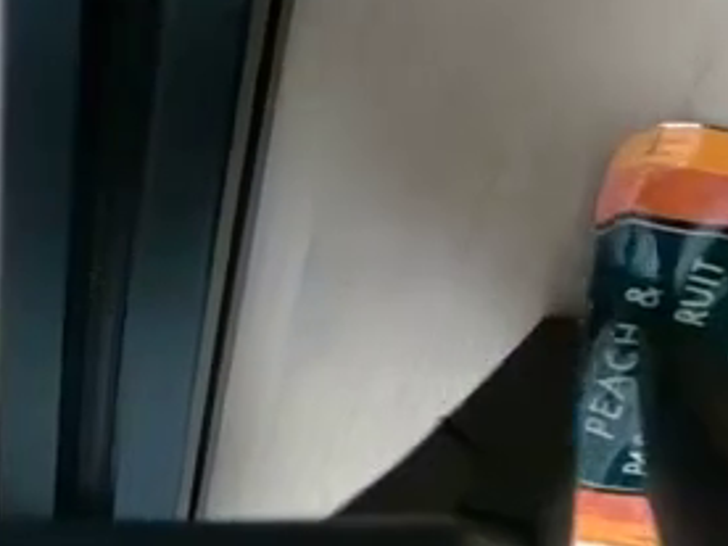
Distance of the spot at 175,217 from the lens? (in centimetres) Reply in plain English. Close to 9 cm.
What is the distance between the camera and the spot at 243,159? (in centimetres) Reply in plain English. Estimated at 8 cm.
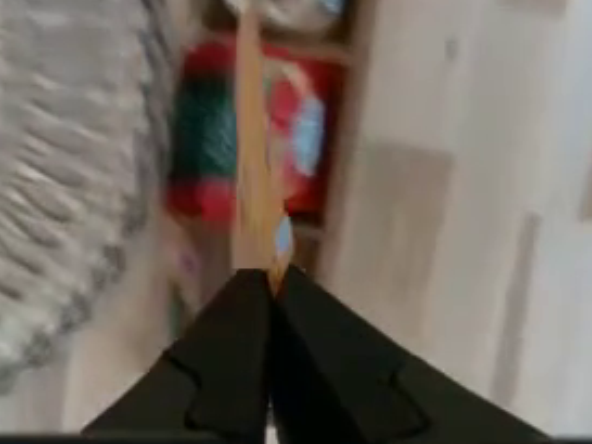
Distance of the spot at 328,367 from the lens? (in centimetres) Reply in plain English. Close to 7 cm.
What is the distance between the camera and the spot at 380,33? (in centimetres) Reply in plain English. Estimated at 35 cm.
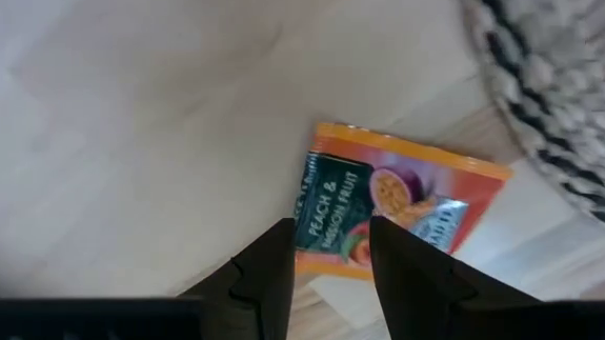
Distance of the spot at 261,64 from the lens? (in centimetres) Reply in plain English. Close to 11 cm.
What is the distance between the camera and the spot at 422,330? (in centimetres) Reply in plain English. Estimated at 7 cm.
